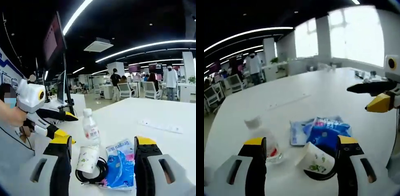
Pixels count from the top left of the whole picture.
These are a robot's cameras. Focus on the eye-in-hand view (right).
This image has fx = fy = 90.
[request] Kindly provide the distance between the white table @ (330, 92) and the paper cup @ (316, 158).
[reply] 51.0 centimeters
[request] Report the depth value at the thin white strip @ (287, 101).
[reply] 52.8 centimeters
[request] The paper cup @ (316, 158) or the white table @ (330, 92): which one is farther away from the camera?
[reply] the white table
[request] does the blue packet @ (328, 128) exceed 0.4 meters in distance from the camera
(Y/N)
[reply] N
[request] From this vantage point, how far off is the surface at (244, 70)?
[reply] 256.1 centimeters
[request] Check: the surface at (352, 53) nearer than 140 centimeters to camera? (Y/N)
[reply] N
